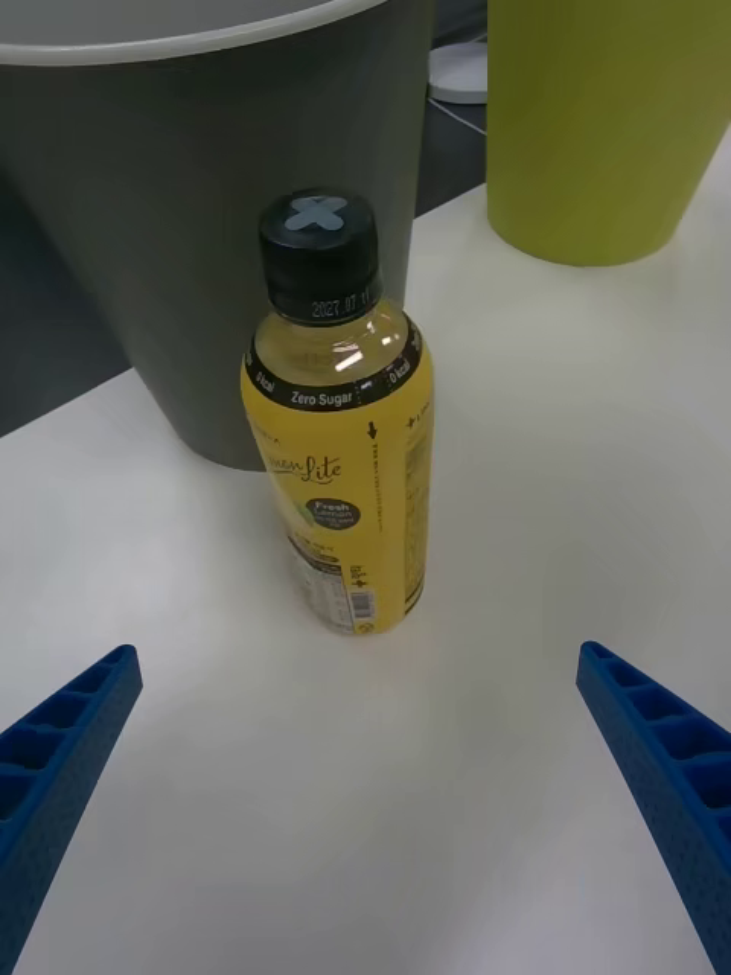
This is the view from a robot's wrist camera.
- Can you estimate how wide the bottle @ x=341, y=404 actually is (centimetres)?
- 5.8 cm wide.
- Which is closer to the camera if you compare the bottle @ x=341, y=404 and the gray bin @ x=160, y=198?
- the bottle
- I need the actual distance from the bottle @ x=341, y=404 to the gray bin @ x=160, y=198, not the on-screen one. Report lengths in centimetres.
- About 11.0 cm.
